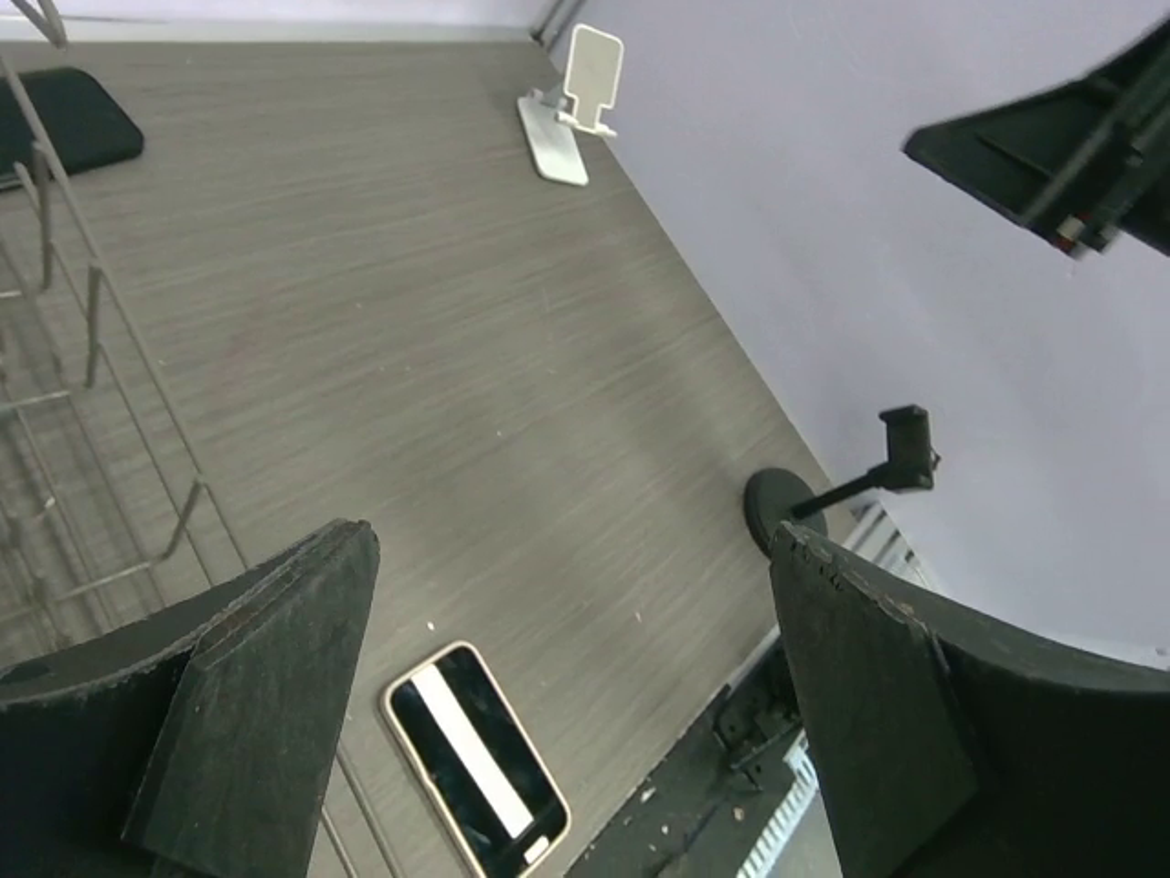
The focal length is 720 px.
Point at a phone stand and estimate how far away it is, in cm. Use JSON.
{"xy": [571, 108], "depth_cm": 74.7}
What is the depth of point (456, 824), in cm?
44.9
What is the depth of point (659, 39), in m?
0.823
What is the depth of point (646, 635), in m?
0.604
